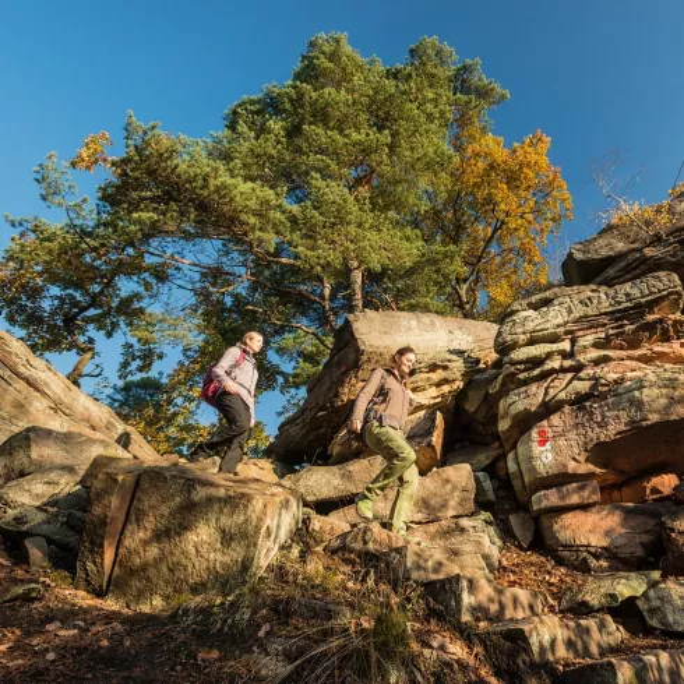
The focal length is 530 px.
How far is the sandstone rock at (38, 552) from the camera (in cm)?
531.6
